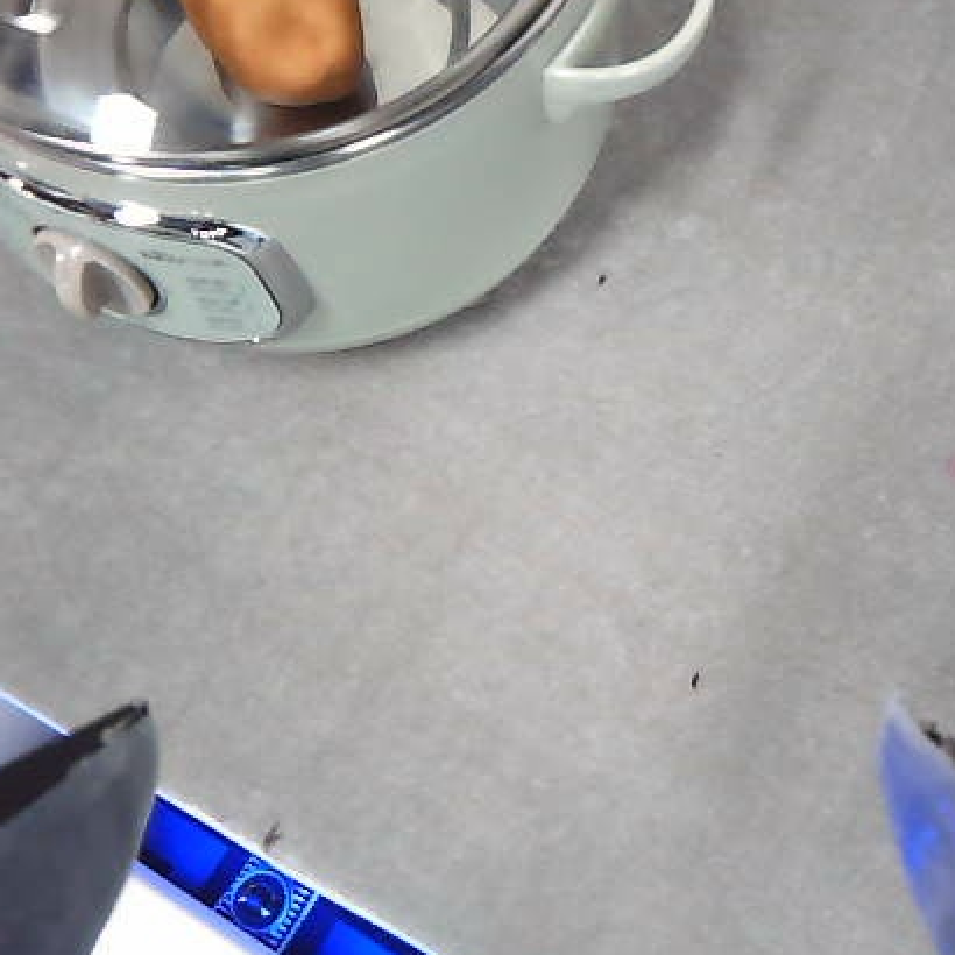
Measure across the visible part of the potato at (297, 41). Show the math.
True size ≈ 5.2 cm
Endpoints: (203, 41), (362, 41)
Apparent size = 362 - 203 = 159 px
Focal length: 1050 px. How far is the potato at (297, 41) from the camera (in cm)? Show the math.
Distance from the camera = focal length × true size / apparent size = 1050 × 5.2 / 159 = 34.3 cm
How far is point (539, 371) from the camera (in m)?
0.42
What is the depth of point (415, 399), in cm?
41.9
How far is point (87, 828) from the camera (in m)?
0.11
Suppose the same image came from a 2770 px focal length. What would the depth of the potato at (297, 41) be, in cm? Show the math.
Distance from the camera = focal length × true size / apparent size = 2770 × 5.2 / 159 = 90.6 cm
